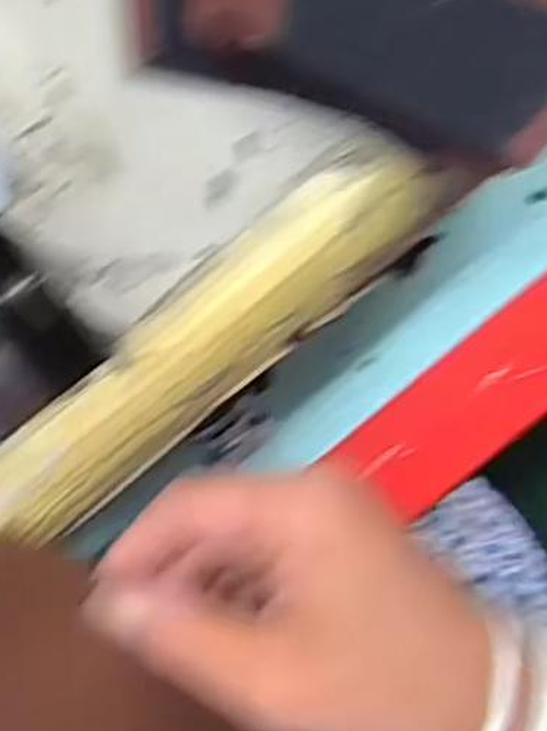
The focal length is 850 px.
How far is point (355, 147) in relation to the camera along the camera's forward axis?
29.9cm

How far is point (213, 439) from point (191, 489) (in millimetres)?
143

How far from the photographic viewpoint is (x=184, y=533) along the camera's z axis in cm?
25.6

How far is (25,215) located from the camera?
277 mm

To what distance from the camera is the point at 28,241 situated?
0.279 m

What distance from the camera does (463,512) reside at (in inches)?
19.72

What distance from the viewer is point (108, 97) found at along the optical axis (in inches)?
10.96

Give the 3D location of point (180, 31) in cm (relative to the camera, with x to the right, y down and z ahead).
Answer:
(-3.2, -11.0, 27.6)

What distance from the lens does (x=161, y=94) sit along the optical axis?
0.924 ft

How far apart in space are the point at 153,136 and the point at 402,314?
0.216m

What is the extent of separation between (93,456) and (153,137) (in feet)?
0.370

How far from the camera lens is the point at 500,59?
0.945 feet

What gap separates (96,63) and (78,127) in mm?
22

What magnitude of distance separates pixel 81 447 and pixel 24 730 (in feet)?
0.300

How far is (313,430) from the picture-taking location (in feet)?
1.515

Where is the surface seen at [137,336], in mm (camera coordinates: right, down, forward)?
(-48, -10, 291)

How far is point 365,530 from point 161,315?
10.2cm

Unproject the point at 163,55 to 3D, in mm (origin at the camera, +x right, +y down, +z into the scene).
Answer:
(-37, -104, 278)
